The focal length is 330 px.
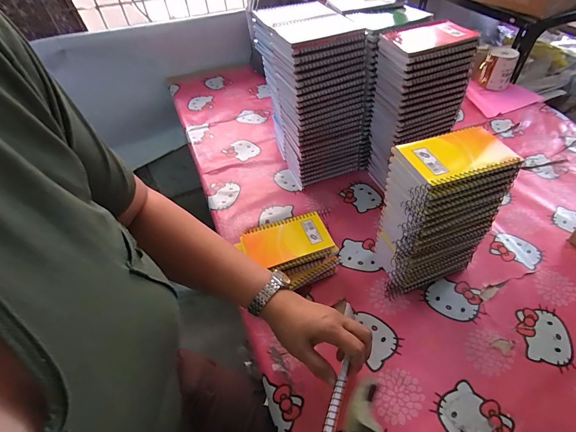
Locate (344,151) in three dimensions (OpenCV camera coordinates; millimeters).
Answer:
(117, -131, 660)

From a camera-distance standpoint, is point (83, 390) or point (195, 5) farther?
point (195, 5)

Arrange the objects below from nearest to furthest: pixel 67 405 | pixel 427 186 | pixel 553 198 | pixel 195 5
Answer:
pixel 67 405, pixel 427 186, pixel 553 198, pixel 195 5

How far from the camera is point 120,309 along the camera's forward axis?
0.246 metres

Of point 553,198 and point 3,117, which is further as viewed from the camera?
point 553,198

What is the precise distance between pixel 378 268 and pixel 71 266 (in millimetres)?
434

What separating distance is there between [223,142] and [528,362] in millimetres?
740

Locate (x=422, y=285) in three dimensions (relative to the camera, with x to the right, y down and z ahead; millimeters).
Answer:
(216, 110, 506)

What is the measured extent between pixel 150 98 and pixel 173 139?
135 mm

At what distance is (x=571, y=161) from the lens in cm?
67.4

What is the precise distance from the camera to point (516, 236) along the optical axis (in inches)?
22.05

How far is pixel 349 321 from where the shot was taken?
1.285ft

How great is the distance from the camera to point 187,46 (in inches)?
40.51

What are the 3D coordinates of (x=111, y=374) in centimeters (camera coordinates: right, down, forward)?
(-11.0, 9.9, 22.1)

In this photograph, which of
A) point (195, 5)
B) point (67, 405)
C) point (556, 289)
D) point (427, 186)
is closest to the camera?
point (67, 405)

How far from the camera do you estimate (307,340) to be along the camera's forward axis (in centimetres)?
37.6

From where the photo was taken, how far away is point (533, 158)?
0.694 meters

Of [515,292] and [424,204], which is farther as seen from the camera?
[515,292]

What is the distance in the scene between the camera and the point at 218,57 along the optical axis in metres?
1.055

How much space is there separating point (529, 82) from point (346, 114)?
0.855 metres

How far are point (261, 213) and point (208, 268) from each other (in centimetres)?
25.1

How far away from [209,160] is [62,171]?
1.758 feet

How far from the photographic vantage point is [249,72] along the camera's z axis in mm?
1054
